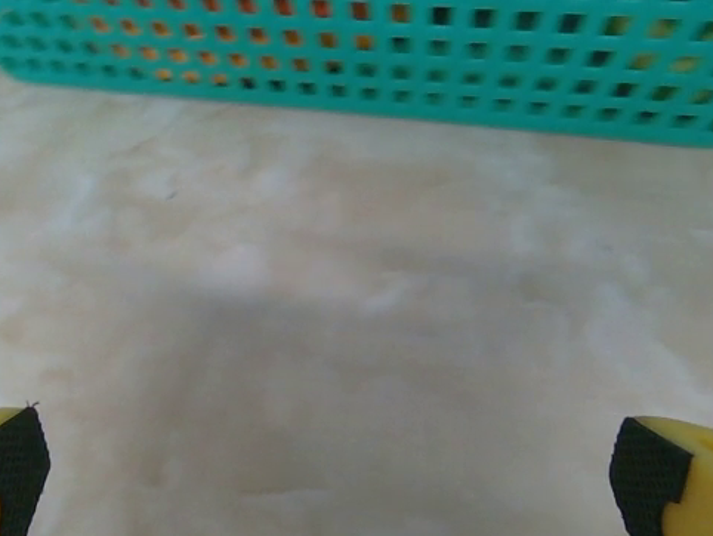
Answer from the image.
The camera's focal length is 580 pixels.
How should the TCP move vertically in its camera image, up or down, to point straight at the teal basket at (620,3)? up
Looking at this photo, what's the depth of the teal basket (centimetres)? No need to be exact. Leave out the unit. 13
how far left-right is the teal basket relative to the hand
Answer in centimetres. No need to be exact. right by 7
